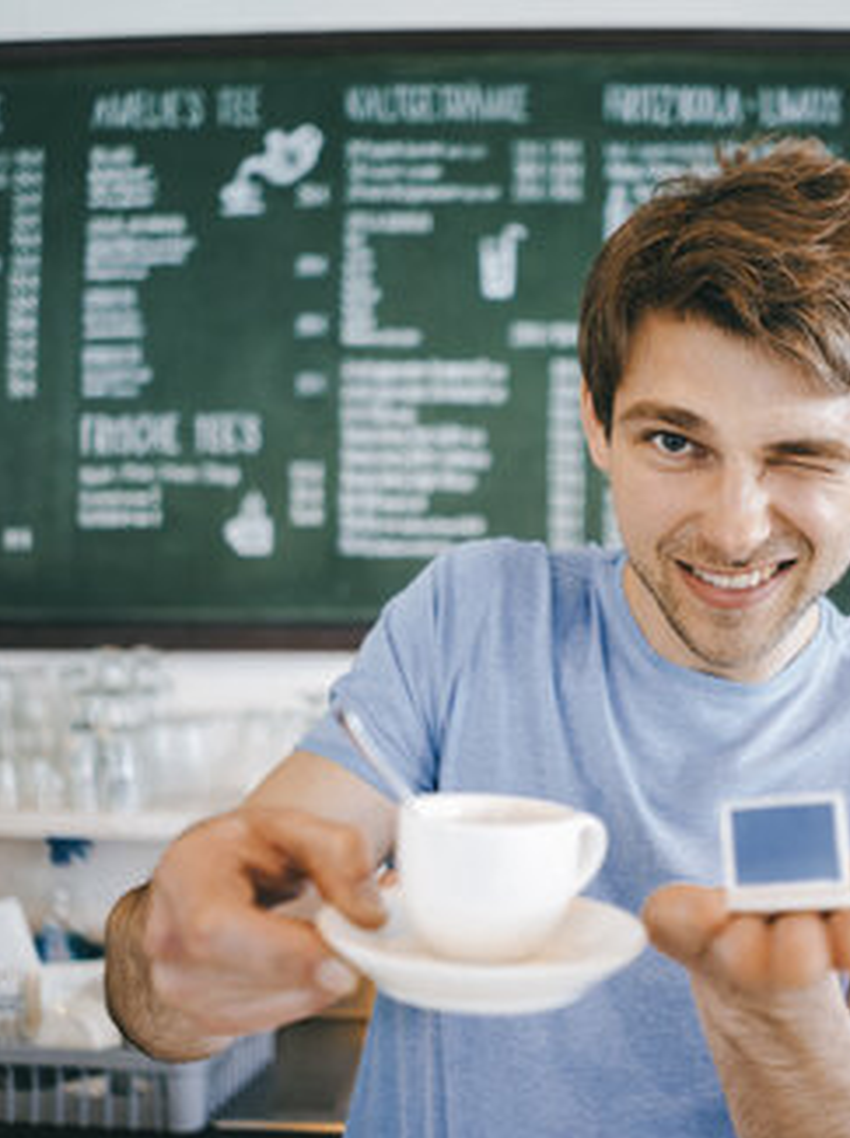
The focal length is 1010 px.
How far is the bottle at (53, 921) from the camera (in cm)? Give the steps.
Opposite edges: (55, 889), (62, 963)
True size ≈ 16.8 cm
Size in pixels = sqrt((62 - 55)^2 + (963 - 889)^2) = 74 px
Distance from the camera = focal length * true size / size in pixels = 1010 * 16.8 / 74 = 229.3 cm
